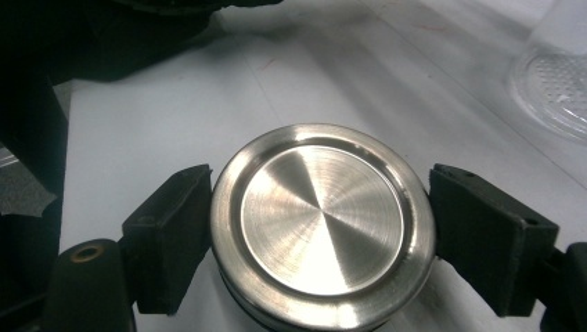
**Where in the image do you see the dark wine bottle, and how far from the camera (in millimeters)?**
This photo doesn't show any dark wine bottle.

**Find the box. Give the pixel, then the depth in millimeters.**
I don't see any box in this image.

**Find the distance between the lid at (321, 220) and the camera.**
The lid at (321, 220) has a depth from the camera of 82 mm.

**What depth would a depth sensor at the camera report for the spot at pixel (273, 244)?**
The camera is separated from the spot at pixel (273, 244) by 78 mm.

